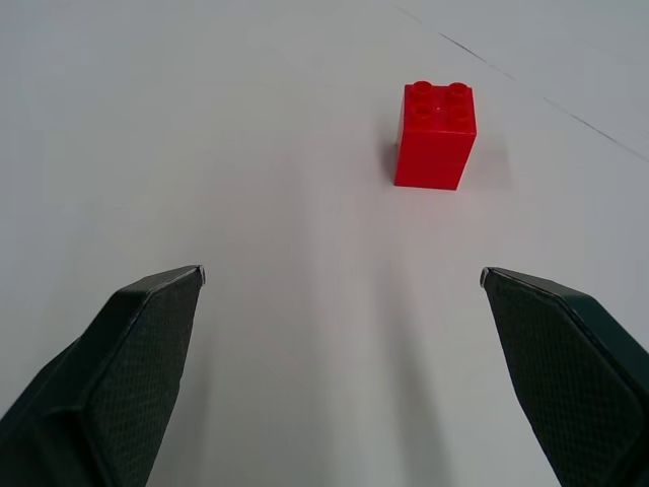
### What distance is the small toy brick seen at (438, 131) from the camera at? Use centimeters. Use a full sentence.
From where the picture was taken, the small toy brick seen at (438, 131) is about 17.0 centimeters away.

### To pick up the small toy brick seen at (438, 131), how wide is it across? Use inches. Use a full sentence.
The width across the small toy brick seen at (438, 131) works out to 1.3 inches.

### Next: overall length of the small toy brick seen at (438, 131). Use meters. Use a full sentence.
Judging from the image, the small toy brick seen at (438, 131) is about 0.047 meters long.

